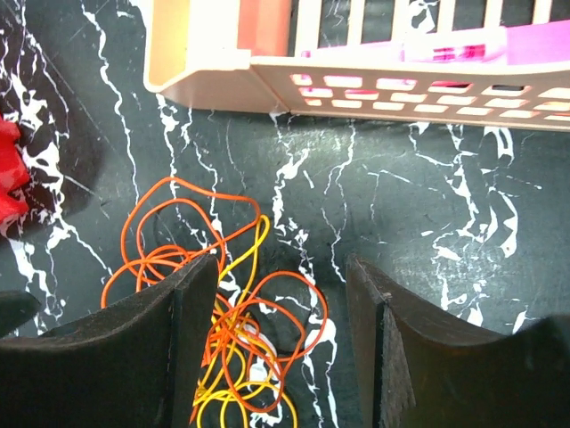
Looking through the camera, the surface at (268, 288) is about 23.6cm away.
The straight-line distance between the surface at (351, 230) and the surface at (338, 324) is 5.7cm.
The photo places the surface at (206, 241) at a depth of 24.1cm.
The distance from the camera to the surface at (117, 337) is 7.0cm.
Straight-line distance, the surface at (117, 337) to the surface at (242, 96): 14.5cm.
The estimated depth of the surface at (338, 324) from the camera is 22.9cm.
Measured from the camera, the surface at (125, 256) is 25.2cm away.
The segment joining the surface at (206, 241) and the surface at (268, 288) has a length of 4.8cm.
